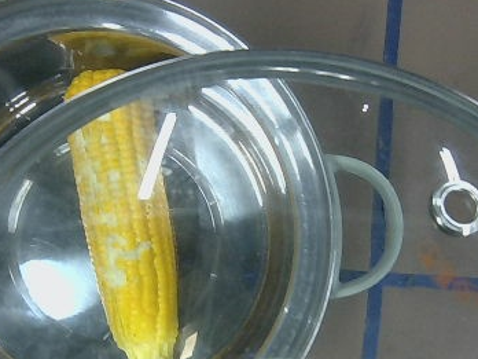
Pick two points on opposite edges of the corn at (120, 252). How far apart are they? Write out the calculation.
Physical size ≈ 4.5 cm
Endpoints: (91, 257), (173, 244)
Size in the image = √((173 − 91)² + (257 − 244)²) = 83 px
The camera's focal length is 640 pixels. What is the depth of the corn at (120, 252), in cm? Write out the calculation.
Distance from the camera = focal length × physical size / size in the image = 640 × 4.5 / 83 = 34.7 cm
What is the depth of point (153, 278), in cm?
35.6
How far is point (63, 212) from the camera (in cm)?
34.1
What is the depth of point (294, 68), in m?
0.208
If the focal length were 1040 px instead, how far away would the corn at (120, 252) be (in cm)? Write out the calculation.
Distance from the camera = focal length × physical size / size in the image = 1040 × 4.5 / 83 = 56.4 cm
